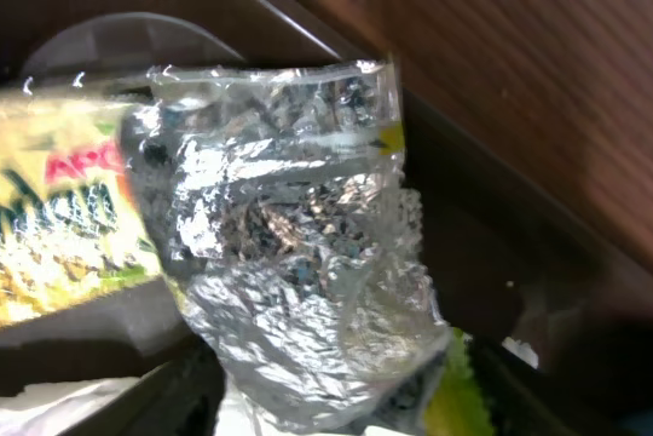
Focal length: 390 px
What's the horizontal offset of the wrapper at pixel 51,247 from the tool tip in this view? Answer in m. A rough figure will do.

From here, 0.06 m to the left.

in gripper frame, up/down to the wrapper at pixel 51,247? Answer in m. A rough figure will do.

Roughly 0.03 m up.

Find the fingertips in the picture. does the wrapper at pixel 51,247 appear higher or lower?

In the picture, the wrapper at pixel 51,247 appears higher than the fingertips.

